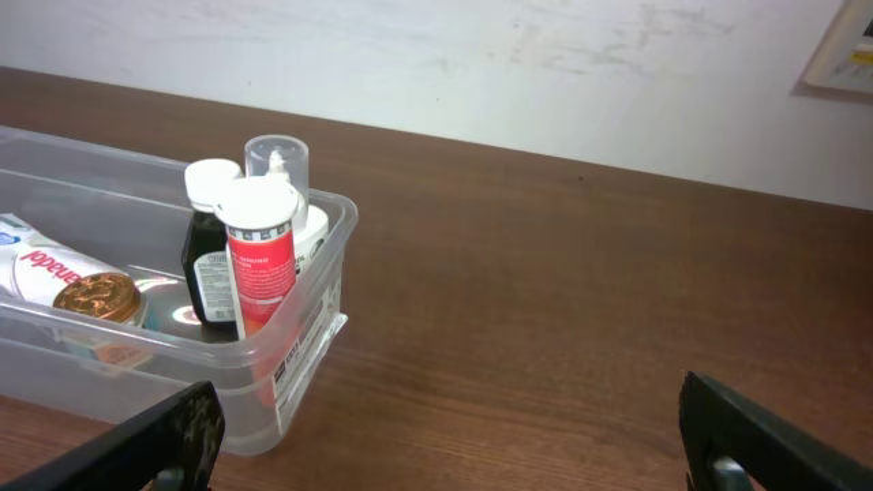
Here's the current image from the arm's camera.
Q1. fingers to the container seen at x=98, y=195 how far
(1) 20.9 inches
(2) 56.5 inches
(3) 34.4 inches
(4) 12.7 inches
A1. (4) 12.7 inches

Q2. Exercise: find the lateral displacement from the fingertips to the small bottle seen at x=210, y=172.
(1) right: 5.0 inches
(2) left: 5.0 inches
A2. (2) left: 5.0 inches

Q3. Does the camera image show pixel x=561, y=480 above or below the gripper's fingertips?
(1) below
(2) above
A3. (1) below

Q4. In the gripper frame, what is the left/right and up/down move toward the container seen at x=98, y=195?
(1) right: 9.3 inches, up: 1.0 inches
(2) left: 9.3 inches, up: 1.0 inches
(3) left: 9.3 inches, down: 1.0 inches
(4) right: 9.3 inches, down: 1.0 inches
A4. (3) left: 9.3 inches, down: 1.0 inches

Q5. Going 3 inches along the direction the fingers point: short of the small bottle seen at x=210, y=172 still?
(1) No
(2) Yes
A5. (2) Yes

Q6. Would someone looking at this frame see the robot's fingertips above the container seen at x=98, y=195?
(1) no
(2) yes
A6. (1) no

